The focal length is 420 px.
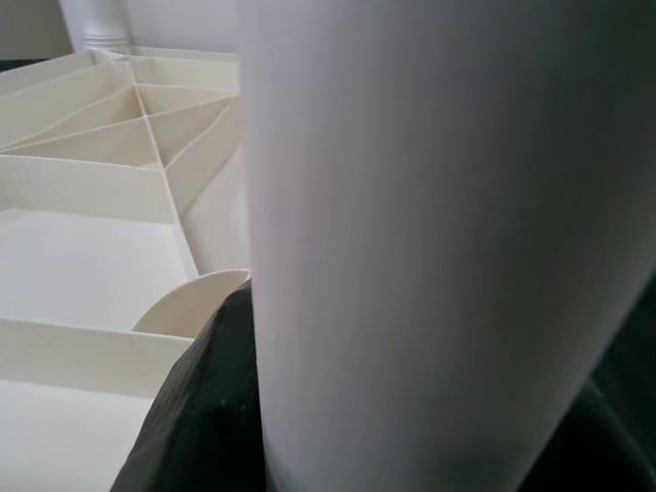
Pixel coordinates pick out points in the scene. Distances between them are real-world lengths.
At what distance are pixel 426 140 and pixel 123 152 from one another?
11.29 inches

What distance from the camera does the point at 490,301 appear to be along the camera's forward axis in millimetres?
47

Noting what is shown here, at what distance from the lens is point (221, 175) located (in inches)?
10.90

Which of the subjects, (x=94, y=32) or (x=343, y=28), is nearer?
(x=343, y=28)

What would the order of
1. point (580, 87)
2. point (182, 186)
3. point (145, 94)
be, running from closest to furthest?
1. point (580, 87)
2. point (182, 186)
3. point (145, 94)

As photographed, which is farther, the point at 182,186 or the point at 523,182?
the point at 182,186

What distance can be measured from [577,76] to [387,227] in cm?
2.3

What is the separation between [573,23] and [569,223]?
0.063 feet

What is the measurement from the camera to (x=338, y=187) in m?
0.047

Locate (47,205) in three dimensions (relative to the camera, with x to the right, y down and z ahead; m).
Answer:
(-0.161, -0.019, 0.236)

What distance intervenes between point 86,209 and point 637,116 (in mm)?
257

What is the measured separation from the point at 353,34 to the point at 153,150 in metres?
0.279

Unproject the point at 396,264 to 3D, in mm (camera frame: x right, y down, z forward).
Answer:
(8, 3, 47)

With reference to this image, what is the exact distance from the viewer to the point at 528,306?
0.048 meters

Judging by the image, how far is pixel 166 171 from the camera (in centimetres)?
24.0

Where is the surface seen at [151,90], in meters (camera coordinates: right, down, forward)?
(-0.169, -0.142, 0.393)

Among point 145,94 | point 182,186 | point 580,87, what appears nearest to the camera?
point 580,87

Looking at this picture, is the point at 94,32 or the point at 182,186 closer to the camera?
the point at 182,186

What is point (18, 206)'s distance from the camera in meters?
0.237

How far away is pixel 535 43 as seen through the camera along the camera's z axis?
0.037 metres

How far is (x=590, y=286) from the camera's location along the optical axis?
0.159 feet

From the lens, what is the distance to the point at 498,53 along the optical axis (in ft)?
0.124
